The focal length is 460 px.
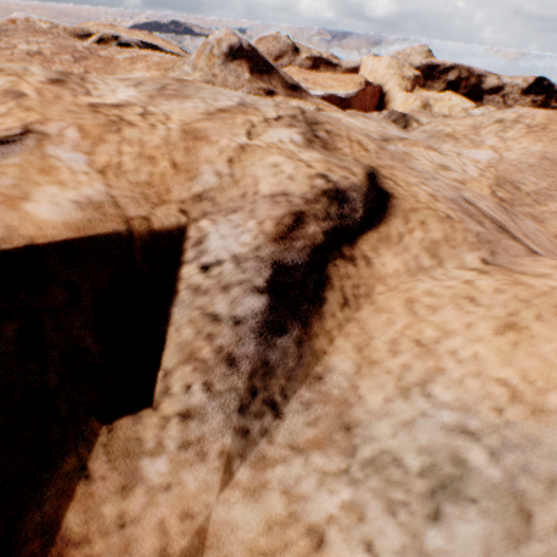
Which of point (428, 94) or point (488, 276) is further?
point (428, 94)

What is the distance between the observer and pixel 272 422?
402 centimetres

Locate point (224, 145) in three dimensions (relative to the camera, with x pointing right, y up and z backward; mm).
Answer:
(-728, 1715, -6053)

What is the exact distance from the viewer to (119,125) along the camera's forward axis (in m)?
5.81

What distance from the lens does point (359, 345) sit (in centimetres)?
468

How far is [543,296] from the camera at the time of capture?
465 cm

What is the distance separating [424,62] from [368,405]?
61.6 metres

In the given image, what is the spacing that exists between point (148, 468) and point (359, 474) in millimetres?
1749

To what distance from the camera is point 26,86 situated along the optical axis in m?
6.21

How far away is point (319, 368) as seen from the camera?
4.44 meters

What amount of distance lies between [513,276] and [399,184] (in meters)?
1.89

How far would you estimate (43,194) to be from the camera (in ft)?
14.2

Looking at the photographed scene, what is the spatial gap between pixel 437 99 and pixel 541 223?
41.7 meters

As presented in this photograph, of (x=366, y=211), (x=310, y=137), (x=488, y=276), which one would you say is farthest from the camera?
(x=310, y=137)

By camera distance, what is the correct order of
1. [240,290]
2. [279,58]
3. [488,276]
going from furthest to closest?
[279,58]
[488,276]
[240,290]

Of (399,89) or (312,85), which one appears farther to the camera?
(399,89)

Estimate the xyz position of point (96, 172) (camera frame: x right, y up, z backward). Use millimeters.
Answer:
(-2057, 1182, -5054)

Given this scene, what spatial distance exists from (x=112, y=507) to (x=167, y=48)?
31.3 m

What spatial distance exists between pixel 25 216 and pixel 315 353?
2996mm

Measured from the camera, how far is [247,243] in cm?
497

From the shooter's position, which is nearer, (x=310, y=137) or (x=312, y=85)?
(x=310, y=137)

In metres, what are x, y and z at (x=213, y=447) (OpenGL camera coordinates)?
(-0.56, -1.43, -3.77)

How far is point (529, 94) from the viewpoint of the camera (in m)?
57.3
